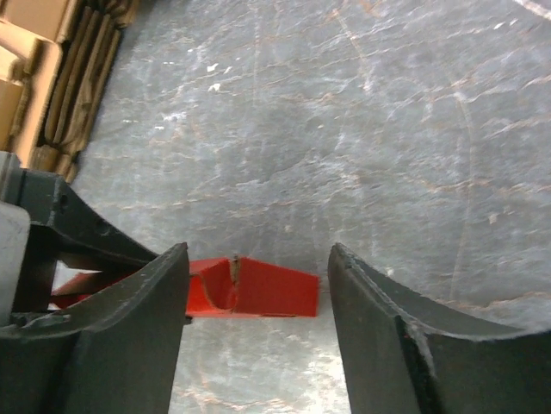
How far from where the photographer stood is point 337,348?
211mm

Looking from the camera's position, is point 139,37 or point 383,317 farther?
point 139,37

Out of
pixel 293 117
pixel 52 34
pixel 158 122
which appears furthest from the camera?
pixel 52 34

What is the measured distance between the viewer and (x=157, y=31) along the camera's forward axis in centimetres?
41.5

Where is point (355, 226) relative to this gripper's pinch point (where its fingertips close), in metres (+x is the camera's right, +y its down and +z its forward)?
(0.055, -0.006, 0.077)

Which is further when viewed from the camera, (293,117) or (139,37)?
(139,37)

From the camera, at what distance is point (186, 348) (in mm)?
268

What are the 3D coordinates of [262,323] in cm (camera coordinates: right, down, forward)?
(-0.9, 7.6, 24.1)

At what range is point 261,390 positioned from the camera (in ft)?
0.749

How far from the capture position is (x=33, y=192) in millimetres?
133

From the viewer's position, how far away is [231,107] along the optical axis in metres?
0.314

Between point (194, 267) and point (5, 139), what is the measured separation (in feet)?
1.454

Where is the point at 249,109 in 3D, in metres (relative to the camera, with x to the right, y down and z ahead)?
(-0.022, -0.079, 0.302)

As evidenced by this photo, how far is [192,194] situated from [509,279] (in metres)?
0.228

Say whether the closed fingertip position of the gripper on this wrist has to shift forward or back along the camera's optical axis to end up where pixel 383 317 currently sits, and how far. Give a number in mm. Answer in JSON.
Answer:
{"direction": "back", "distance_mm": 66}

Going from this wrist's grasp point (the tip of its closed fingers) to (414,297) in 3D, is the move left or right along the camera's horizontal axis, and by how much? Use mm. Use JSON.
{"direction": "right", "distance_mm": 41}

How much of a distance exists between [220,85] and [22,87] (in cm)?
29.8

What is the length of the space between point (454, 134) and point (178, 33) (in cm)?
30.6

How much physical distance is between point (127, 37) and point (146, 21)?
0.112ft

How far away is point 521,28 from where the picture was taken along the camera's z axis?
207 mm

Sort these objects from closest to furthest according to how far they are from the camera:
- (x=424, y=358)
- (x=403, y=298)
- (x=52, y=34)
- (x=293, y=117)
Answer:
(x=424, y=358)
(x=403, y=298)
(x=293, y=117)
(x=52, y=34)

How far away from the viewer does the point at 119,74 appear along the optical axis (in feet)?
1.428

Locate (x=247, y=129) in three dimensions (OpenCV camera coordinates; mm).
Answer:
(-23, -61, 296)

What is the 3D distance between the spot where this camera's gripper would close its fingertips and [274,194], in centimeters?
11.9

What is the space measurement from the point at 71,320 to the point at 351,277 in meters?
0.075

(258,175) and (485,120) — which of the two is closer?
(485,120)

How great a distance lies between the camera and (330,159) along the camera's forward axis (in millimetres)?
248
